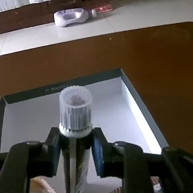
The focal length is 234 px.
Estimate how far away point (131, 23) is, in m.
1.744
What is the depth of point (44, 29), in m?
1.891
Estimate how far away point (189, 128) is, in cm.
27.1
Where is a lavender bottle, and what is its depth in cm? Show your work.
Position in the image: (71, 18)
Edge pixels: (54, 20), (96, 13)
Size in pixels = sqrt((96 - 54)^2 + (20 - 13)^2) = 43 px
Actual size: about 35.3 cm
Distance from the camera = focal length * actual size / size in pixels = 234 * 35.3 / 43 = 192.1 cm
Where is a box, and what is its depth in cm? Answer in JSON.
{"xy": [142, 119], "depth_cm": 26.9}
